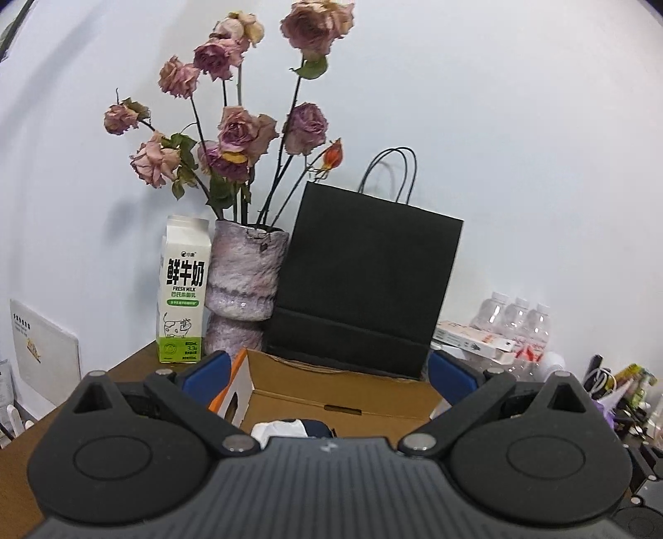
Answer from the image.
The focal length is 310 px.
[request] How far do you reckon the spot at (x=548, y=270) is from the box seen at (x=340, y=393)?
[reply] 52.6 cm
[request] Depth-wise, the spot at (x=493, y=404) or the milk carton seen at (x=182, y=290): which comes first?
[reply] The spot at (x=493, y=404)
[request] Depth of the box seen at (x=340, y=393) from the viewer?
[reply] 44.9 cm
[request] Is the spot at (x=231, y=125) more in the foreground than the spot at (x=266, y=301)? Reply YES or NO.
[reply] YES
[request] Which is nearer in depth, the spot at (x=304, y=281) or the spot at (x=548, y=270)?
[reply] The spot at (x=304, y=281)
[request] What's the range from the camera to the spot at (x=410, y=136)?
[reply] 54.6 cm
